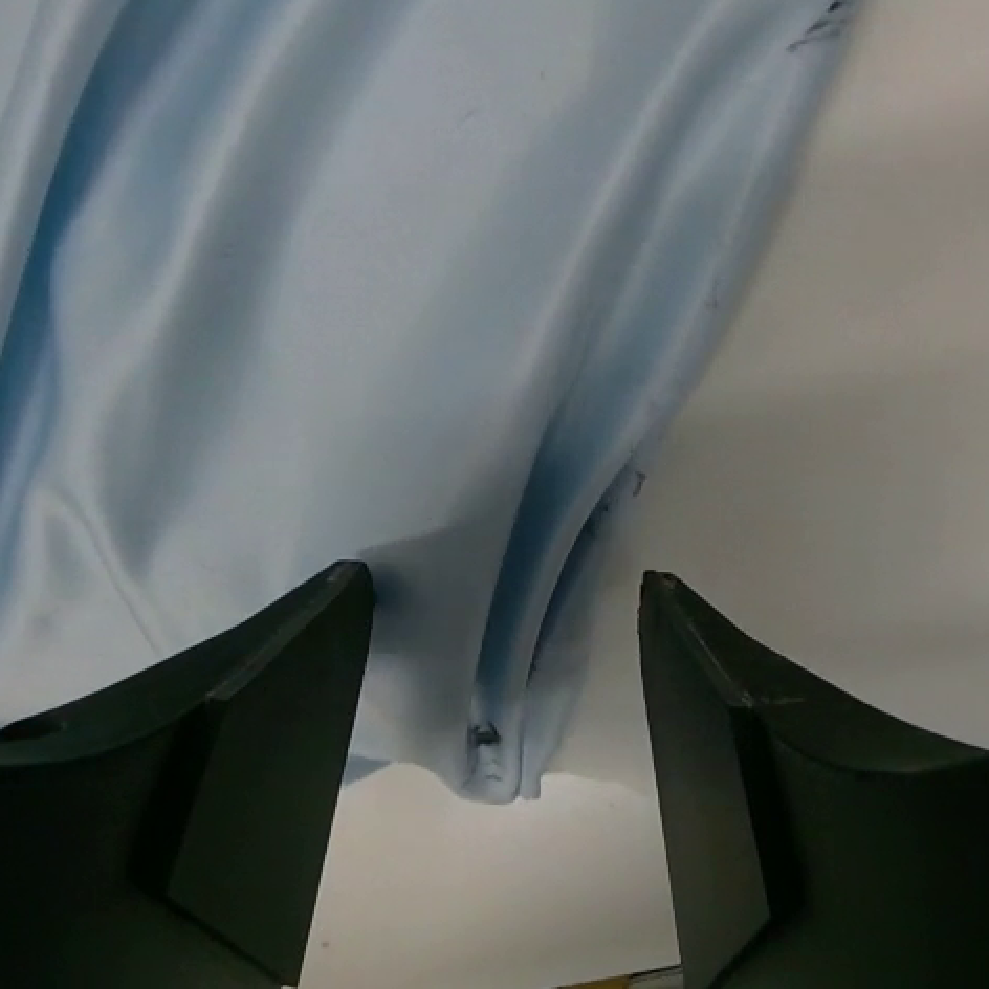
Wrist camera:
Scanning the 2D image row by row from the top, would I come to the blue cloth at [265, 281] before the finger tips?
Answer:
yes
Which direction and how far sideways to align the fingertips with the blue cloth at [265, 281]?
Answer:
left: 0.044 m
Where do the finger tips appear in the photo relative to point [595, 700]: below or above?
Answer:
above
